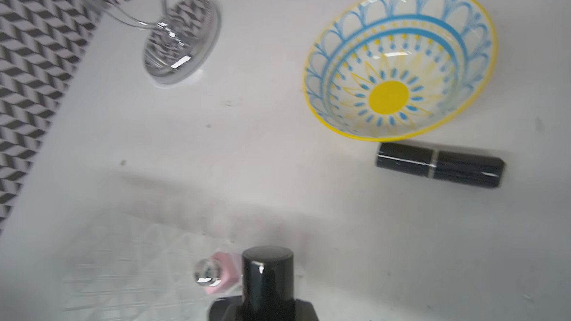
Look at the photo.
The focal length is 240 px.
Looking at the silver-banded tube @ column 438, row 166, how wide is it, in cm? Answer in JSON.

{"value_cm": 1.9}

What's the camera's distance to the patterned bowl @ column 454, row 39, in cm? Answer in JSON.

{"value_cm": 17.0}

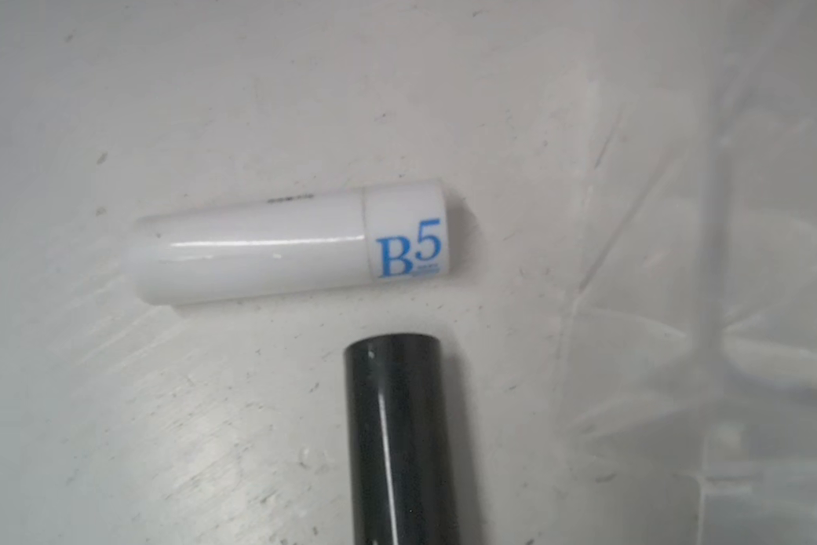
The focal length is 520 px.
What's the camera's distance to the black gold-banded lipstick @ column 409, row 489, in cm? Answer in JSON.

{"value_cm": 9.1}

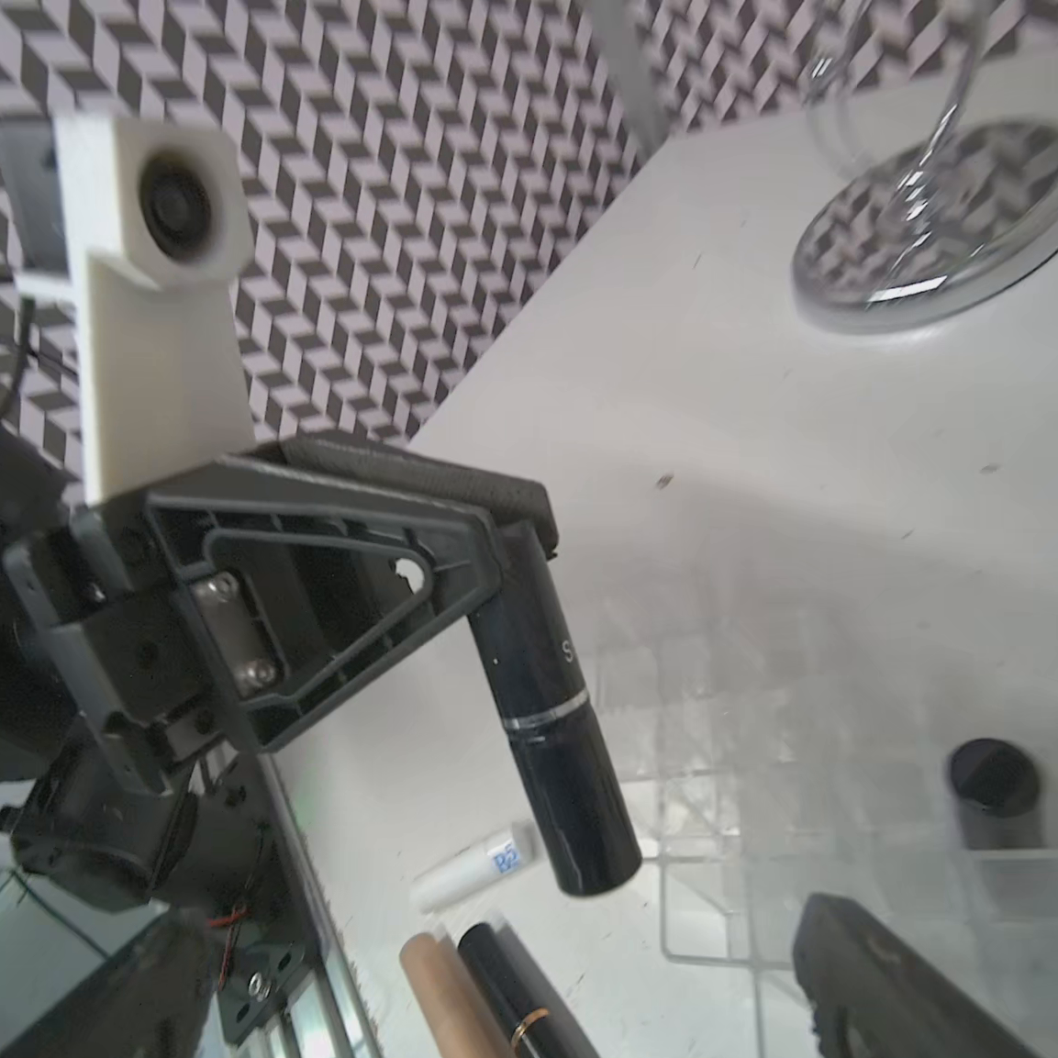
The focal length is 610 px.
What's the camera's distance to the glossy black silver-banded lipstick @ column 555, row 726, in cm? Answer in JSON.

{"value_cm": 12.3}

